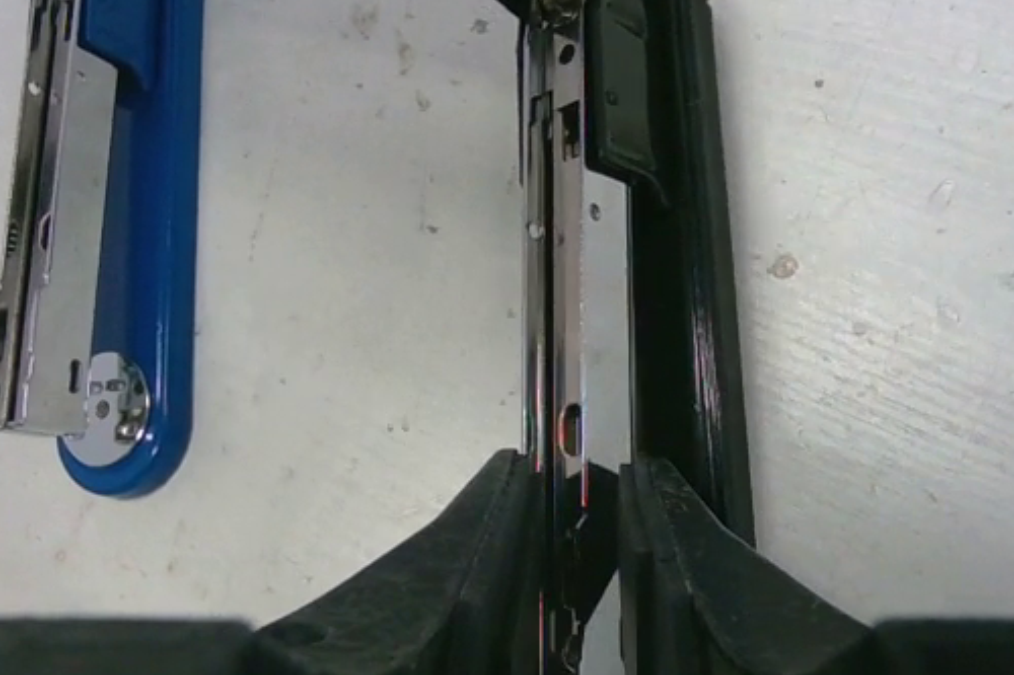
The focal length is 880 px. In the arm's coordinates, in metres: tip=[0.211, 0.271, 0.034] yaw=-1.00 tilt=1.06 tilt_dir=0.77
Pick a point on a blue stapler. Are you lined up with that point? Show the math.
Blue stapler: at (88, 335)
Where the gripper would land if lowered straight down: (579, 471)
Offset right in the image ≈ -0.129 m
Offset up in the image ≈ 0.034 m
Image right, in the arm's axes = (cos(yaw), sin(yaw)) = (cos(-1.00), sin(-1.00)) = (0.540, -0.841)
Image up, in the arm's axes = (-sin(yaw), cos(yaw)) = (0.841, 0.540)
Move = offset right × image right + offset up × image up = -0.129 × (0.540, -0.841) + 0.034 × (0.841, 0.540) = (-0.041, 0.127) m
Goal = tip + move = (0.211, 0.271) + (-0.041, 0.127) = (0.170, 0.398) m
Distance to move = √((-0.041)² + 0.127²) = 0.133 m
Lined up (within 0.02 m)? 0.133 ≥ 0.02, so no
